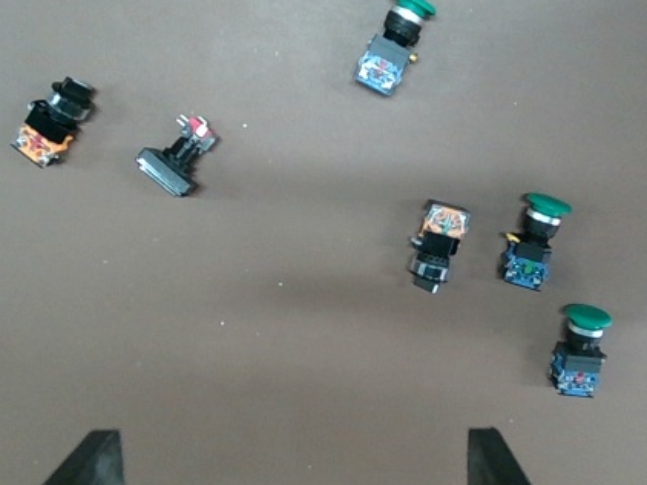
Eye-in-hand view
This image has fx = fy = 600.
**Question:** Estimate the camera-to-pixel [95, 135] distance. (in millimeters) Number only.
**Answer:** 523

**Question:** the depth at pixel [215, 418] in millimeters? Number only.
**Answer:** 583

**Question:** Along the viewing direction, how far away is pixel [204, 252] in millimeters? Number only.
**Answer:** 543

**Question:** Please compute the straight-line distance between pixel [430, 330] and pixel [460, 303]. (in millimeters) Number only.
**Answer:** 38

